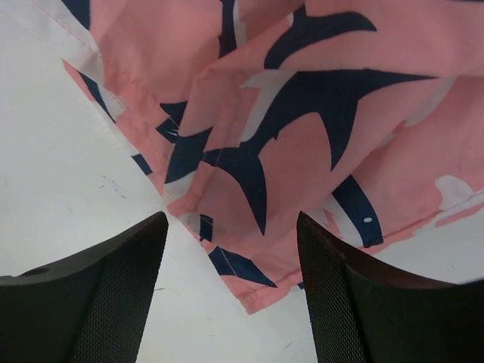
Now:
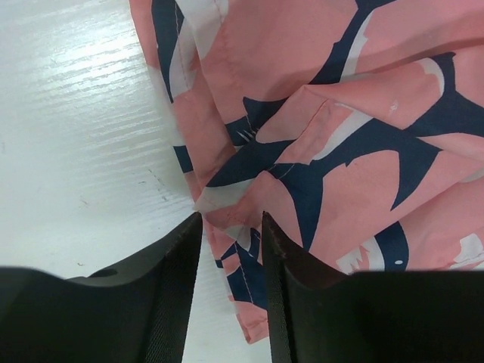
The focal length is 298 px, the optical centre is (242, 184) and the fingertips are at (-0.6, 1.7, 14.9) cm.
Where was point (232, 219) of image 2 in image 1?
[183, 208]
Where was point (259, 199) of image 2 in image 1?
[203, 187]
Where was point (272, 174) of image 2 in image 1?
[208, 163]
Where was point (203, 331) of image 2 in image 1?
[203, 306]
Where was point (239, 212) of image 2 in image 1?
[188, 201]
